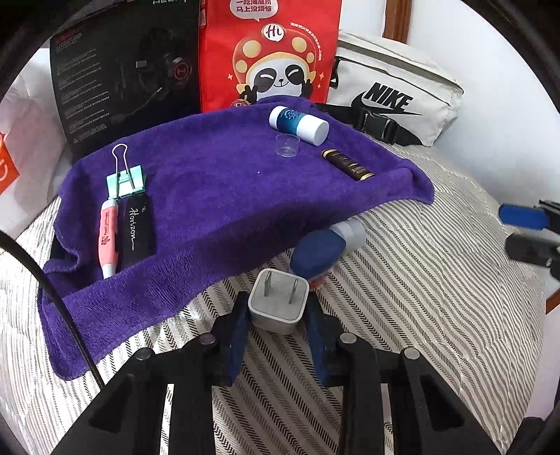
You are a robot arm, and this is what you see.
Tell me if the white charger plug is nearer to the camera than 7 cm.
no
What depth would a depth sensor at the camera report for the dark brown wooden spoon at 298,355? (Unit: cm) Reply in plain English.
There isn't a dark brown wooden spoon in this view.
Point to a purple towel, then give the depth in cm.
217,196, 17.8 cm
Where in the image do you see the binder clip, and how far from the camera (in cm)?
125,179, 16.7 cm
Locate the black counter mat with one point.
I can't tell, because I don't see any black counter mat.
